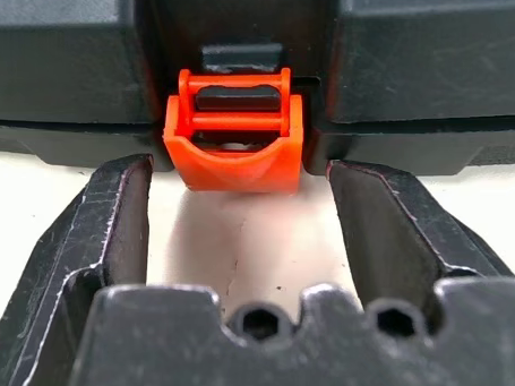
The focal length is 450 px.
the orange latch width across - 2.7 centimeters
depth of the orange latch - 9.8 centimeters
